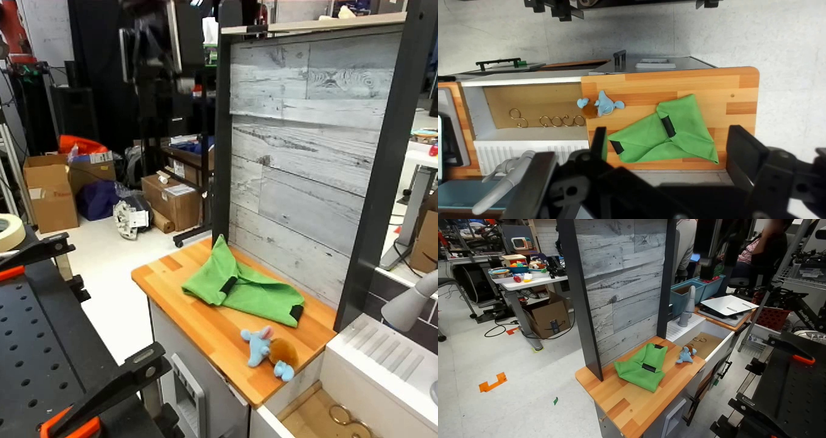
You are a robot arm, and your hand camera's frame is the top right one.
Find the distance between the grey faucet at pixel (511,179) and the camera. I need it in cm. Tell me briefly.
Along the camera's viewing axis, the grey faucet at pixel (511,179) is 44.1 cm out.
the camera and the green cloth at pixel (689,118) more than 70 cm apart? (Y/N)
N.
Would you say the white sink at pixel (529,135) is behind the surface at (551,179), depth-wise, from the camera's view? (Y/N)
Y.
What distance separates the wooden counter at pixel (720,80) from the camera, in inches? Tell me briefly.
From the lens, the wooden counter at pixel (720,80) is about 19.8 in away.
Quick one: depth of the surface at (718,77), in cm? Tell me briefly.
In this image, the depth of the surface at (718,77) is roughly 50.1 cm.
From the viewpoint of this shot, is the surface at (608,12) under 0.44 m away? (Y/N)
N.
